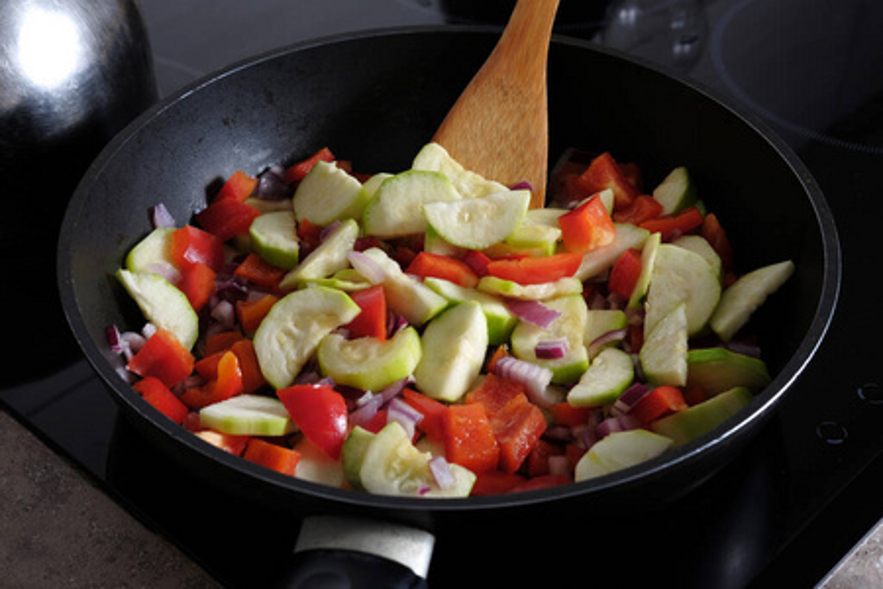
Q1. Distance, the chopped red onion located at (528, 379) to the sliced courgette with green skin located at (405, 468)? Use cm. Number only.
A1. 6.7

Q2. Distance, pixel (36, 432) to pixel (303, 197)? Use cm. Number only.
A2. 14.2

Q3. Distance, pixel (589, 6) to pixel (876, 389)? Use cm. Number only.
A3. 25.0

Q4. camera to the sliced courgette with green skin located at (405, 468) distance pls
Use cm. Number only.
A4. 52.3

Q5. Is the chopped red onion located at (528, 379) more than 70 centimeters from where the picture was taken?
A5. Nope.

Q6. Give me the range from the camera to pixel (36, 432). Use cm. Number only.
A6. 57.6

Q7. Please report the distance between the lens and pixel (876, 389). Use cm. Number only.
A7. 57.8

